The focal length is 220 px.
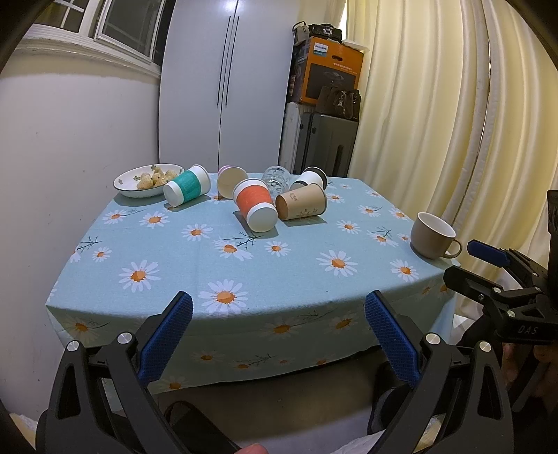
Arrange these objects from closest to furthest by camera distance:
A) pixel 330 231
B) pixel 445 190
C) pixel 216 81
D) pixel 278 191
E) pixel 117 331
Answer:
1. pixel 117 331
2. pixel 330 231
3. pixel 278 191
4. pixel 445 190
5. pixel 216 81

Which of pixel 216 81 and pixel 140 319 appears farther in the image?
pixel 216 81

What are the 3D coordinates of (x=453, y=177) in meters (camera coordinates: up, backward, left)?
(0.258, -0.723, -0.792)

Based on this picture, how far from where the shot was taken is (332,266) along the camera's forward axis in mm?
332

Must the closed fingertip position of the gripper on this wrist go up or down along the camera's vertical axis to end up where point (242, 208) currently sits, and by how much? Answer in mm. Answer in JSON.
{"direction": "up", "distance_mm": 80}

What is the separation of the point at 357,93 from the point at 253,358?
61.72 inches

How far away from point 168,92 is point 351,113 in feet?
4.384

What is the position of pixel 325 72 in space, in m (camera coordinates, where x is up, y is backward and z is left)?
(1.132, -1.173, -0.318)

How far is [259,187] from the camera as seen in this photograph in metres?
0.397

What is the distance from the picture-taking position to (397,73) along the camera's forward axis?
871mm

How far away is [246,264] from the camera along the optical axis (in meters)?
0.311

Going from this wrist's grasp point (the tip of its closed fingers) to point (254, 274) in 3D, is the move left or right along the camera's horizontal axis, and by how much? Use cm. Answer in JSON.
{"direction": "left", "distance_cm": 3.5}

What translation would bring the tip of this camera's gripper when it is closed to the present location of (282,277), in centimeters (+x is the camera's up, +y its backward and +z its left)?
(-2.6, -16.7, -0.4)

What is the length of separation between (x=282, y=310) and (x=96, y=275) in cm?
28.0

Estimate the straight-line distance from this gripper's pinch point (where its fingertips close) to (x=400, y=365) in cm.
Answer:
8.4

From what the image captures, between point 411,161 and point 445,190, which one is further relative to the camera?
point 411,161

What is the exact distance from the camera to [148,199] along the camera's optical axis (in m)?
0.441

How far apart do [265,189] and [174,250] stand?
19.7 centimetres

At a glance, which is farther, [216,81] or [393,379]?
[216,81]

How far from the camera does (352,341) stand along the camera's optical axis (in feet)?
1.229

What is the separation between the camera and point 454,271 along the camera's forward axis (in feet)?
0.408

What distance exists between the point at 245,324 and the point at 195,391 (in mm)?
429

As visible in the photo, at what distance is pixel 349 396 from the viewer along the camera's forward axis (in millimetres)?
479

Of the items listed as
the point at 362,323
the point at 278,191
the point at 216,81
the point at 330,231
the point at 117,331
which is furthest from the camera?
the point at 216,81

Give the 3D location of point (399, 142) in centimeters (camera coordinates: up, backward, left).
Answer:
(54.2, -104.9, -70.7)

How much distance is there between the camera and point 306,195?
418 mm

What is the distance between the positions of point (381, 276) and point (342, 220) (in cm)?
18.0
